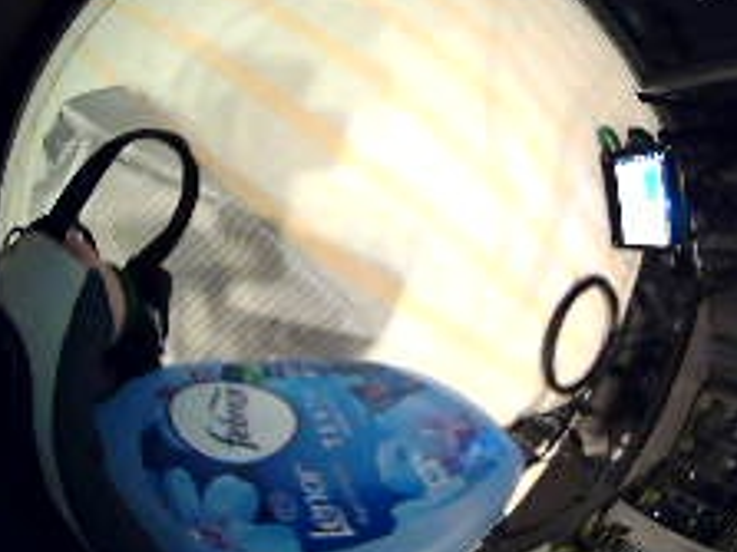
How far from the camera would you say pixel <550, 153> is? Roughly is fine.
0.21 m
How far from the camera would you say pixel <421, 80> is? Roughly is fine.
0.18 m
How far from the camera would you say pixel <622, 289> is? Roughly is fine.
0.27 m
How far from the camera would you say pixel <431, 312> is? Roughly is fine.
0.20 m
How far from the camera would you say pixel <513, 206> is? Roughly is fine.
0.21 m
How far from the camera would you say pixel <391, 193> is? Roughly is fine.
0.19 m
